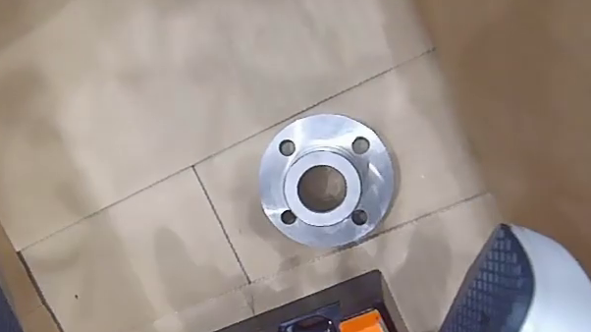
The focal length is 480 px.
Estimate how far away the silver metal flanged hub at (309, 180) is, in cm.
20.5
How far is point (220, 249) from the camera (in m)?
0.233
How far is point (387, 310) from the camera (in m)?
0.202
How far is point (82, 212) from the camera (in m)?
0.246
